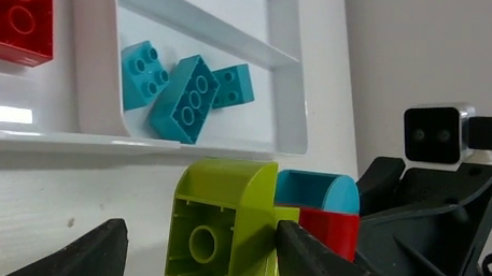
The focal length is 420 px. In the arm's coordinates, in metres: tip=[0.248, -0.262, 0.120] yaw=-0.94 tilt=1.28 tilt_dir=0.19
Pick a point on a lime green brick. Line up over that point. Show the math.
Lime green brick: pixel (227, 231)
Spot straight below the gripper: (206, 228)
Gap right in the picture: about 0.002 m
Gap up in the picture: about -0.002 m
Picture right, in the arm's axes = (cos(yaw), sin(yaw)) = (cos(-0.94), sin(-0.94)) = (0.590, -0.808)
Picture up, in the arm's axes = (-sin(yaw), cos(yaw)) = (0.808, 0.590)
Move = gap right * picture right + gap up * picture up = 0.002 * (0.590, -0.808) + (-0.002) * (0.808, 0.590) = (0.000, -0.003) m
New position = tip + move = (0.248, -0.262) + (0.000, -0.003) = (0.248, -0.265) m
Length of the move = sqrt(0.000^2 + (-0.003)^2) = 0.003 m
Lined up before the move (within 0.02 m)? 0.003 < 0.02, so yes
